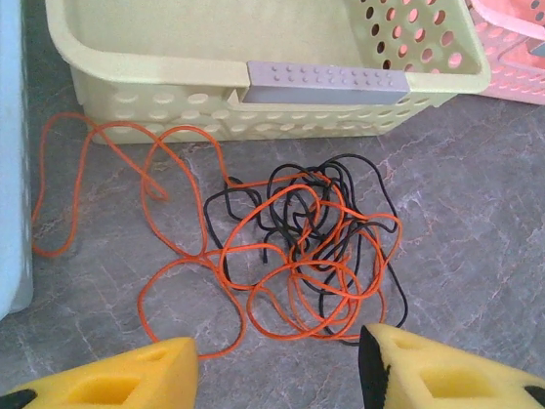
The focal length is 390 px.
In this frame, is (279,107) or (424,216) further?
(424,216)

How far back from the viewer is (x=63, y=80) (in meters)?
0.199

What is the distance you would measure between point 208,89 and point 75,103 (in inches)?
3.37

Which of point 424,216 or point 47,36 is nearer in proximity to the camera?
point 47,36

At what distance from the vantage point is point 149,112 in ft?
0.557

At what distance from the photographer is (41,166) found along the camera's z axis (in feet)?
0.599

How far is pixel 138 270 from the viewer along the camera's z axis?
0.610 ft

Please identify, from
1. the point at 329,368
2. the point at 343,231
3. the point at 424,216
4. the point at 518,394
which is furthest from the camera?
the point at 424,216

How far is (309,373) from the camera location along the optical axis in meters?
0.203

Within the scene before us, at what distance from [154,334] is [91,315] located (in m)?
0.030

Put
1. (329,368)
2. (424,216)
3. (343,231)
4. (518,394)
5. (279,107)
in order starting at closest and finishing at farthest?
(518,394) < (279,107) < (329,368) < (343,231) < (424,216)

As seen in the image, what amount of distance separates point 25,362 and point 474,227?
0.285 metres

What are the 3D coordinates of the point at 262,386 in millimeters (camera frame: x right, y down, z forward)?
(-5, 91, 191)

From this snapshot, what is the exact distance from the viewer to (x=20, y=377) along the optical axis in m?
0.155

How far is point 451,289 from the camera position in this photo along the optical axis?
0.257 meters

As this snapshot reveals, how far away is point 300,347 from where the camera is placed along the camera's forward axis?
205mm

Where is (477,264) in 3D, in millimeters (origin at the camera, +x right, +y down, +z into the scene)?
(147, 43, 273)

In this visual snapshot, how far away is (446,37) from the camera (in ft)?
0.735

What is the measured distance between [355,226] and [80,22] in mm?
195

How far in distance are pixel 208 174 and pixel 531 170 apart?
11.30 inches

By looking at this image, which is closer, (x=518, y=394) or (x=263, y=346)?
(x=518, y=394)

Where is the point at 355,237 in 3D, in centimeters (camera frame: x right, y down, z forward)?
(5.1, 2.0, 23.7)

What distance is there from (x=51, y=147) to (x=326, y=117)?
5.64 inches
